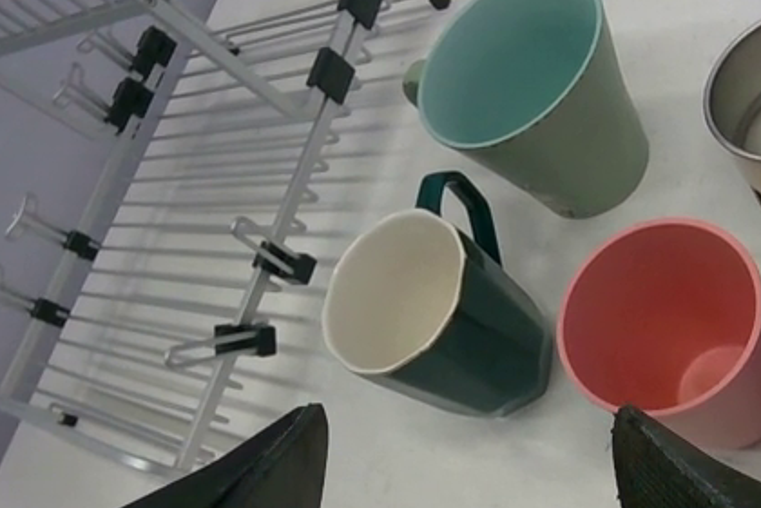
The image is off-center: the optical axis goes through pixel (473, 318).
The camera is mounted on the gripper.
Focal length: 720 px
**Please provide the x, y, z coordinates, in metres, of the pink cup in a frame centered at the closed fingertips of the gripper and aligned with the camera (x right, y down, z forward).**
[0.092, -0.013, 0.179]

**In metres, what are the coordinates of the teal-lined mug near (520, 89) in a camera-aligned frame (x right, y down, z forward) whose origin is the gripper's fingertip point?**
[0.029, -0.151, 0.266]

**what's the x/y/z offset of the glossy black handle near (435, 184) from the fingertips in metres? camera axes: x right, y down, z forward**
[-0.017, -0.086, 0.213]

